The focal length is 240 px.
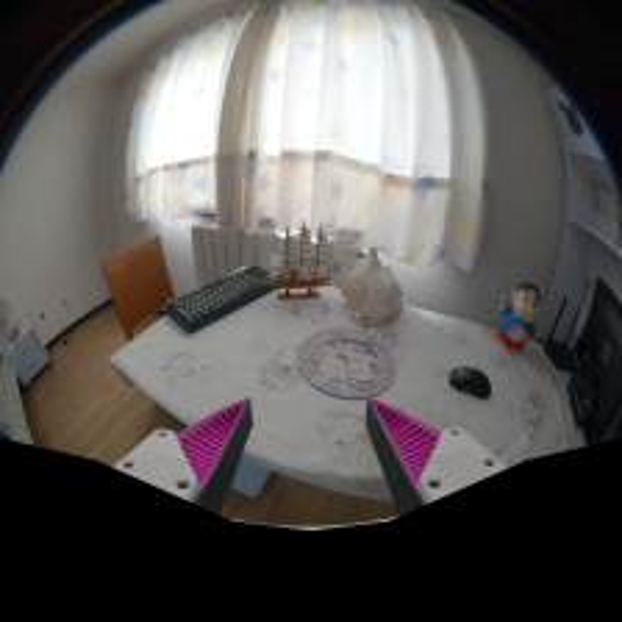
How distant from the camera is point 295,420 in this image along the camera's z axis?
39.0cm

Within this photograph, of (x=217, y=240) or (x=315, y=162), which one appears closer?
(x=315, y=162)

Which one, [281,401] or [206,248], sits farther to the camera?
[206,248]

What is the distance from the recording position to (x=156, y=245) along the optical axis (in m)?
0.950

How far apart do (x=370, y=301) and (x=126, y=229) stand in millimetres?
1966

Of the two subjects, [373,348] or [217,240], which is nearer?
[373,348]

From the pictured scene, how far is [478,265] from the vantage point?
810 millimetres

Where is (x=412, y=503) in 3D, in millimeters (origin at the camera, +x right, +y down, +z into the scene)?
(37, 71, 61)

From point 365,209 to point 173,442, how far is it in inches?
38.45

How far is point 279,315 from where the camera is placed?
0.662 metres

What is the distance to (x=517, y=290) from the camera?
548 mm

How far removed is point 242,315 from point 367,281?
0.351 m

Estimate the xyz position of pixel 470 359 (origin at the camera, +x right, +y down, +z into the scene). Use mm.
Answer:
(435, 135, 549)

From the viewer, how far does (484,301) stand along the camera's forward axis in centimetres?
86.1

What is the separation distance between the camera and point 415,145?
63.1cm

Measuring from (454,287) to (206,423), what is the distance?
1.037 m

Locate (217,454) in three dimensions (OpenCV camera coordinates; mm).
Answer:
(-41, 64, 88)

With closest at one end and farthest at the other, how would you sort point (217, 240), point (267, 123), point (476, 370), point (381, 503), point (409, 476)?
1. point (409, 476)
2. point (476, 370)
3. point (267, 123)
4. point (381, 503)
5. point (217, 240)

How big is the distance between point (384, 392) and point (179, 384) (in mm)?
415

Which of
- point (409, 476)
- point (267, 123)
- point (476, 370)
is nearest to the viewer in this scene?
point (409, 476)

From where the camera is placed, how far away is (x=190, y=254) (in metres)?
1.357

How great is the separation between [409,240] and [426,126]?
0.444 meters

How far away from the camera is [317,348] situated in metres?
0.555
